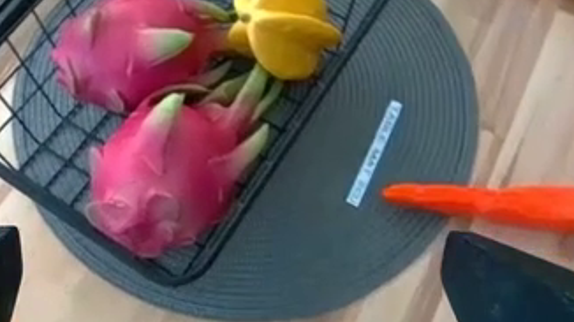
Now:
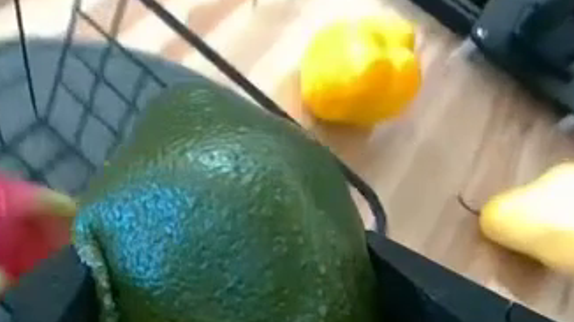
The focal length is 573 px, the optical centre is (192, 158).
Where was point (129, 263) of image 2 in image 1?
moved
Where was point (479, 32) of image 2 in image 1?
out of view
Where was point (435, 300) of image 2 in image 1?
on the gripper
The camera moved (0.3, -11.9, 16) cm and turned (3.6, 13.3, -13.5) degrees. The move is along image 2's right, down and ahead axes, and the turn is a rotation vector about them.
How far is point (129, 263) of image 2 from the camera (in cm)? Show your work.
Match in image 1: it moved, so can't triangulate
Depth ≈ 8.6 cm
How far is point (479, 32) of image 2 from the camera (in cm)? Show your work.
Match in image 1: out of view, so can't triangulate
Depth ≈ 48.9 cm
